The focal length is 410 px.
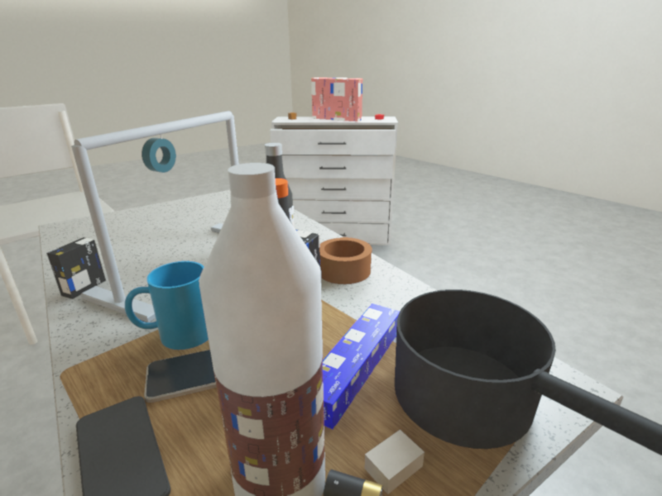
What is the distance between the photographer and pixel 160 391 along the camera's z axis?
0.50 metres

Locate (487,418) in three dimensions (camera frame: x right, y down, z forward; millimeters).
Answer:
(157, 172, 412)

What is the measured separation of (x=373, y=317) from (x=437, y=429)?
0.18 meters

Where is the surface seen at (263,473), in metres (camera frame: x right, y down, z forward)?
(-0.055, 0.183, 0.333)

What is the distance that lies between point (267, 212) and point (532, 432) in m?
0.39

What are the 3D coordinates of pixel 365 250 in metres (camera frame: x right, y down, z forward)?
(0.063, 0.005, 0.758)

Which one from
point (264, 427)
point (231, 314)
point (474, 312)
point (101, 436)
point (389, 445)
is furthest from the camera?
point (474, 312)

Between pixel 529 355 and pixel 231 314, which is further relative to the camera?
pixel 529 355

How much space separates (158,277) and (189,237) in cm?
36.0

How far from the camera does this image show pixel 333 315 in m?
0.66

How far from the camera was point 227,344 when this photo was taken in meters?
0.28

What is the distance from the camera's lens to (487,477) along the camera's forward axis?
40.4 cm

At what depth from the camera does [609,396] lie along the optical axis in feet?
1.63

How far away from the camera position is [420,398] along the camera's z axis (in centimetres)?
44.2

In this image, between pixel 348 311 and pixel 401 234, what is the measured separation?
1.97 metres

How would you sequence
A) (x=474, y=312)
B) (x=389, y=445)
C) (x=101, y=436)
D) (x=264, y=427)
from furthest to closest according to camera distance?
(x=474, y=312), (x=101, y=436), (x=389, y=445), (x=264, y=427)

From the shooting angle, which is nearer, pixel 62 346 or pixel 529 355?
pixel 529 355

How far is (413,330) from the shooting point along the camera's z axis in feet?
1.78

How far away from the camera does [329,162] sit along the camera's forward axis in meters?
2.16

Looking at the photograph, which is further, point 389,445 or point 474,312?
point 474,312

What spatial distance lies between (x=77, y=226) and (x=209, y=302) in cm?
91.3

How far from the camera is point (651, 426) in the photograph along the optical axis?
32.2 centimetres

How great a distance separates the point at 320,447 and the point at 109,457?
0.23 meters
